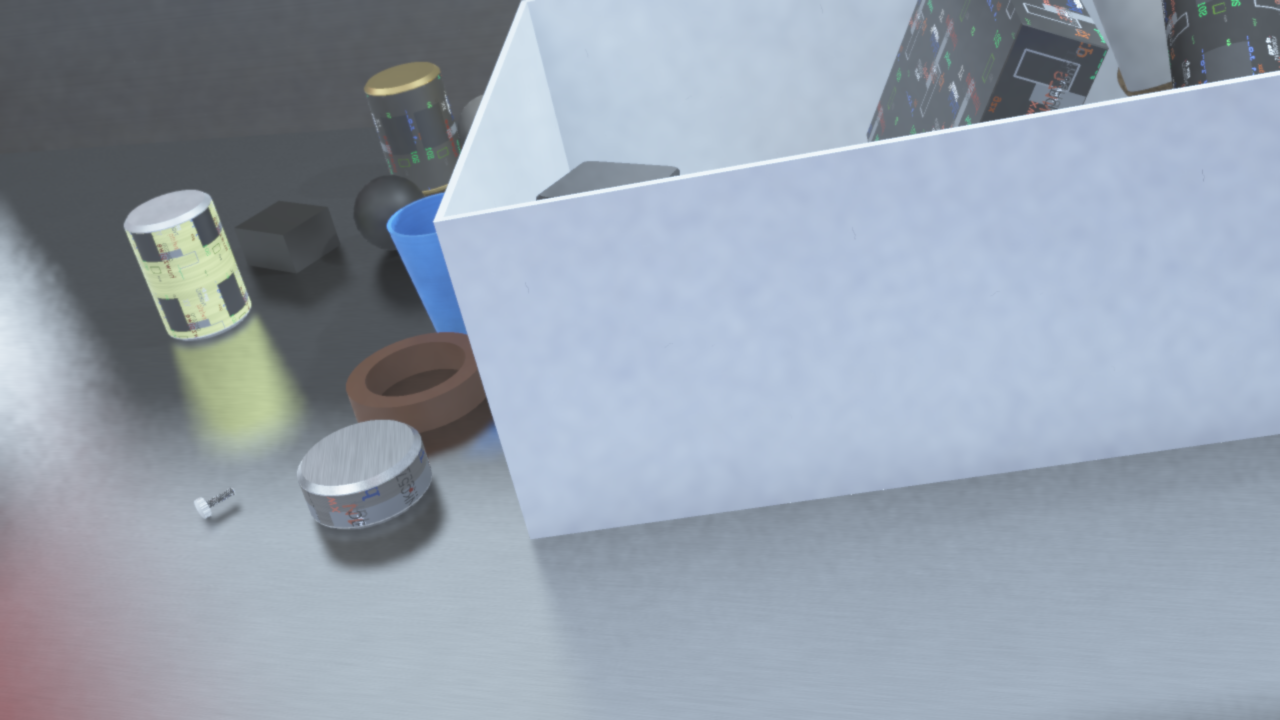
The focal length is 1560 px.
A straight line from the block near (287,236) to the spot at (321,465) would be 0.42 m long.
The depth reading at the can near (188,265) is 1.29 m.
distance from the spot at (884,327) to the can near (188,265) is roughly 0.66 m
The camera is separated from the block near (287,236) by 1.39 m.
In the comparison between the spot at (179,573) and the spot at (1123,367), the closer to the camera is the spot at (1123,367).
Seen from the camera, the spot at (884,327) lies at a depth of 0.88 m.
